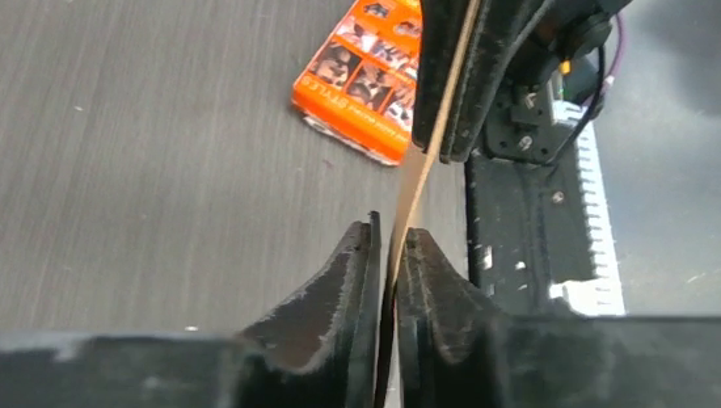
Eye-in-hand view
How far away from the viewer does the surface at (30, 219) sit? Roughly 36.9 cm from the viewpoint.
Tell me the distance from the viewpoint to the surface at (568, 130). Around 50.4 cm.
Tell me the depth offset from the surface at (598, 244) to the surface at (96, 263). -10.0 cm, approximately.
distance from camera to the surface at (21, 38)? Maybe 41.1 cm.
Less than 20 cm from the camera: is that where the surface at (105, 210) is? No.
